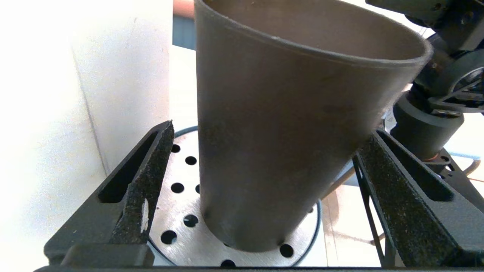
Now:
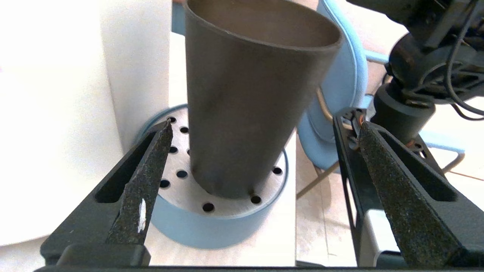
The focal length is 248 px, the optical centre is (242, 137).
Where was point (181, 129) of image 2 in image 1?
[187, 159]
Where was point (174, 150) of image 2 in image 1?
[180, 188]
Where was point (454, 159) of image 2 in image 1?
[470, 165]
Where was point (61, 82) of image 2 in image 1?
[15, 122]
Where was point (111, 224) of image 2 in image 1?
on the gripper
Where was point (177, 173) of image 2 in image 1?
[185, 221]
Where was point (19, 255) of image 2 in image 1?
out of view
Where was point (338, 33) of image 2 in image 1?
[408, 36]
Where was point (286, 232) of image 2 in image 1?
out of view
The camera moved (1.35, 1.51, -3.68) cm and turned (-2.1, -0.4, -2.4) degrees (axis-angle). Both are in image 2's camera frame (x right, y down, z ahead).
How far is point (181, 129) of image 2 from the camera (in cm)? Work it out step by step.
In image 1: (187, 159)
Lens distortion: small
Without the rotation = (187, 159) rotated by (2.1, 0.4, 2.4) degrees = (188, 148)
Disparity in y = 148 - 129 = 19 px
Pixels from centre = 148 - 137 = 11 px
Depth = (focal length * move down - pixels from centre * move ahead) / disparity = (248 * 1.51 - 11 * (-3.68)) / 19 = (374.48 - (-40.48)) / 19 = 414.96 / 19 = 21.8 cm
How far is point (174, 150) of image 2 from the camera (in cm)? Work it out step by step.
In image 1: (180, 188)
Lens distortion: small
Without the rotation = (180, 188) rotated by (2.1, 0.4, 2.4) degrees = (180, 176)
Disparity in y = 176 - 150 = 26 px
Pixels from centre = 176 - 137 = 39 px
Depth = (focal length * move down - pixels from centre * move ahead) / disparity = (248 * 1.51 - 39 * (-3.68)) / 26 = (374.48 - (-143.52)) / 26 = 518 / 26 = 19.9 cm
